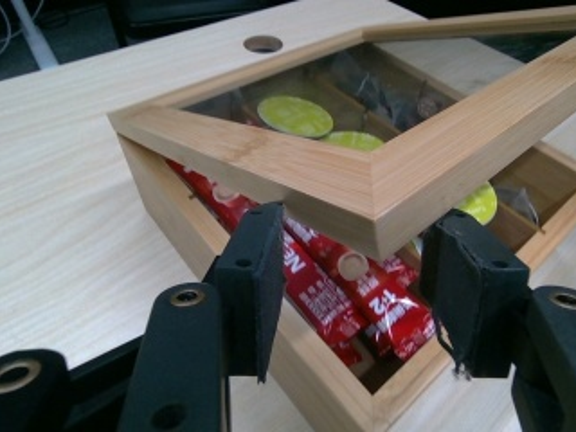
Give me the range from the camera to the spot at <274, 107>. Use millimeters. 277mm
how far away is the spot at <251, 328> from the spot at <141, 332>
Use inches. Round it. 8in
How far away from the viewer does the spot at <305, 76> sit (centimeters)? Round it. 31cm
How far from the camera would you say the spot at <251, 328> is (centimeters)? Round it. 8cm
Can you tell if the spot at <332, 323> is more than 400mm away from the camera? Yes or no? No
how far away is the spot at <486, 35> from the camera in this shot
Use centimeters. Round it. 23cm
